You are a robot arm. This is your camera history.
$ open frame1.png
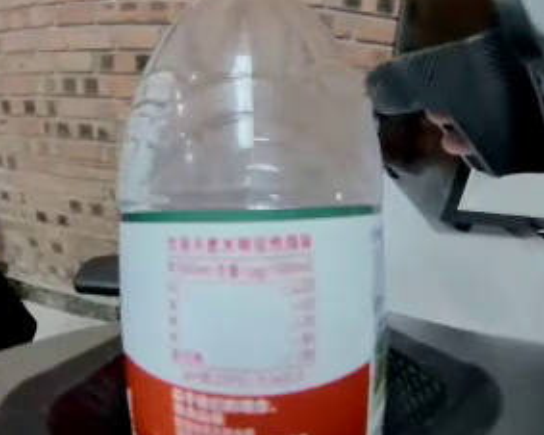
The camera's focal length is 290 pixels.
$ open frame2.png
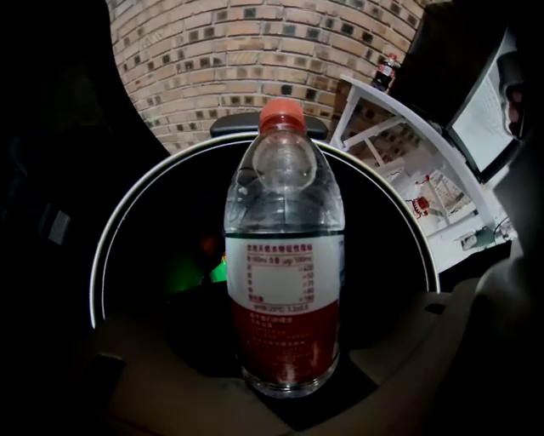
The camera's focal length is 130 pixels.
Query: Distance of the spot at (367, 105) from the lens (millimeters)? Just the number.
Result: 405
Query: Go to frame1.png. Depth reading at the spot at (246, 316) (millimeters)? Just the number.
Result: 68
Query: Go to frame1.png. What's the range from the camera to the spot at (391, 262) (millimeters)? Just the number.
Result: 364
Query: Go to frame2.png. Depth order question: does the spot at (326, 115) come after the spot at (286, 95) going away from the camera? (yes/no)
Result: yes
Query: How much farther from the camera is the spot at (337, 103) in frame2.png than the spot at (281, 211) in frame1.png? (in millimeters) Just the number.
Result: 351
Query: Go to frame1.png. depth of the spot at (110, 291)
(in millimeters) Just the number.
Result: 403
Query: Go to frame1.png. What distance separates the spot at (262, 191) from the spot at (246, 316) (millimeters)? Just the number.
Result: 30
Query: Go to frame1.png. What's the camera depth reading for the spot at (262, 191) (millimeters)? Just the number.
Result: 70
